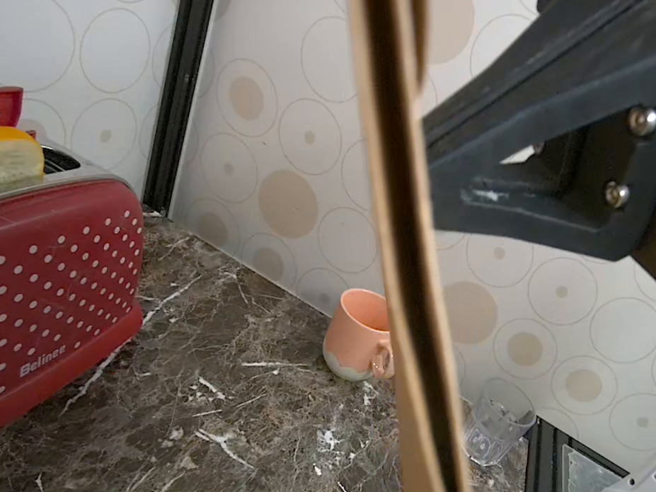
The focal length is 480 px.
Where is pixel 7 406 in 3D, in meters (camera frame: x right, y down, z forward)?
(-0.260, 0.132, 0.474)

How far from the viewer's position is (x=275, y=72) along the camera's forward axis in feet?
2.571

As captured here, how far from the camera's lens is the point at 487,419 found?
65.8 cm

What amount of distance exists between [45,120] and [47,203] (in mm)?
317

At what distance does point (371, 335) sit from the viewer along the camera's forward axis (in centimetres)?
61.3

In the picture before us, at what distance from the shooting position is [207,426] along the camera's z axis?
1.765ft

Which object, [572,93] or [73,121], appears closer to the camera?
[572,93]

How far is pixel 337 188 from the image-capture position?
0.786 meters

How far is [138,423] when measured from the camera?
20.57 inches

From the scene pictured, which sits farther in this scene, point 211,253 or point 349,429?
point 211,253

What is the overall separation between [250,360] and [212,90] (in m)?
0.418

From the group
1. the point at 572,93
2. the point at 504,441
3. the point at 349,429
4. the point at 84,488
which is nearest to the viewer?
the point at 572,93

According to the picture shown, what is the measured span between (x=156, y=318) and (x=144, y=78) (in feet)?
1.136

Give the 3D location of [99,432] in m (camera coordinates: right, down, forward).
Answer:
(-0.205, 0.168, 0.502)

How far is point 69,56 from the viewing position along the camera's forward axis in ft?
2.294

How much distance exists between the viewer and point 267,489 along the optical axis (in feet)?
1.613

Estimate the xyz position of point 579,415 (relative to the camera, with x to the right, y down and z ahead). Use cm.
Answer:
(41.3, 26.3, 69.1)

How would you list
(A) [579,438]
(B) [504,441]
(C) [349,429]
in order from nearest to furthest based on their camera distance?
1. (C) [349,429]
2. (B) [504,441]
3. (A) [579,438]

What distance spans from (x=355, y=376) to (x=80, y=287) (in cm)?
32.3

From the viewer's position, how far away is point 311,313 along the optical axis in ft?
2.517

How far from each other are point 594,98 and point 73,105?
741 mm

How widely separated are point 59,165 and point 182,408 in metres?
0.244
